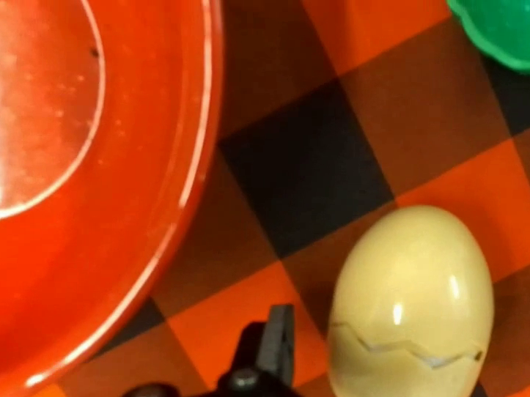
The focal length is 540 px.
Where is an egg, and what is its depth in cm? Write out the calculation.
Position in the image: (411, 317)
Edge pixels: (331, 308), (490, 333)
Span in pixels = sqrt((490 - 331)^2 + (333 - 308)^2) = 161 px
True span ≈ 4.5 cm
Distance from the camera = focal length * true span / span in pixels = 540 * 4.5 / 161 = 15.1 cm
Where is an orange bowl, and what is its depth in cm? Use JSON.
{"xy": [59, 86], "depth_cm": 15.1}
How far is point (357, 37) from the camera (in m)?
0.155
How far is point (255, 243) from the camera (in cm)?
16.6
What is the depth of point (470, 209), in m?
0.169
